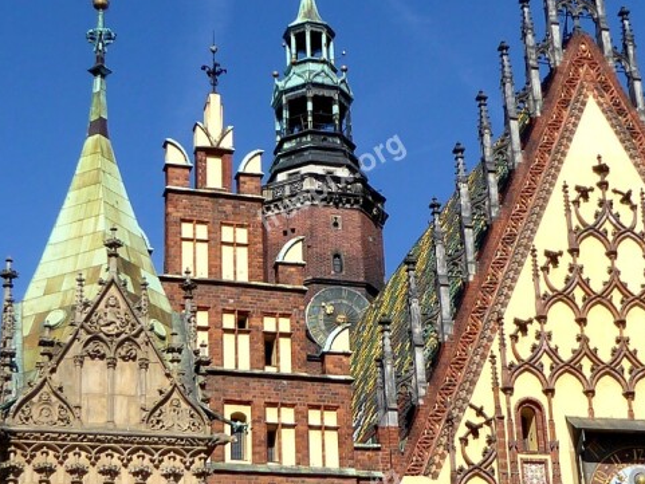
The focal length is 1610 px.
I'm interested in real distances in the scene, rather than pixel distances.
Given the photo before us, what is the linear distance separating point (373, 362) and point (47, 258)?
8.62 meters

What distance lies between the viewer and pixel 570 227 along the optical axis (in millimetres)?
29841

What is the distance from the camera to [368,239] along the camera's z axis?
1778 inches

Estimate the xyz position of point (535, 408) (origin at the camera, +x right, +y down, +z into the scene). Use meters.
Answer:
(3.73, 2.91, 28.17)

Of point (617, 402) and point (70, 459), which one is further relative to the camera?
point (617, 402)

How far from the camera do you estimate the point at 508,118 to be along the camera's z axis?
30.6 meters

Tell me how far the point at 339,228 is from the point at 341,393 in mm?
18060

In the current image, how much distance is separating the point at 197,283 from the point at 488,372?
531 cm

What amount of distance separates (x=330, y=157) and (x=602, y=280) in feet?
56.6

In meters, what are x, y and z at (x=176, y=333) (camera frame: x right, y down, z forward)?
(-2.31, 1.44, 25.63)

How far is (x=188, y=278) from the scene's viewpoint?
27089 mm

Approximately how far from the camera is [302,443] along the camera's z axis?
2656 cm

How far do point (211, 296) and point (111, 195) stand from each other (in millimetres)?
2436

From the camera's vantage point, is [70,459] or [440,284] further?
[440,284]

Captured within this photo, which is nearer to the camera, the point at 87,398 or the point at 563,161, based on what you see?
the point at 87,398

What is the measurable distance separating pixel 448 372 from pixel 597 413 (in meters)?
2.78

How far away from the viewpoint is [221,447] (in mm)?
26360

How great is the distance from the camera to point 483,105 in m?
30.5

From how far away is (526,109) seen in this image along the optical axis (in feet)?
103

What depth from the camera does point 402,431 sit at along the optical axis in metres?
27.7

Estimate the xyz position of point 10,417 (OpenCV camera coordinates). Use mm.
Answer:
(-4618, 2597, 23994)
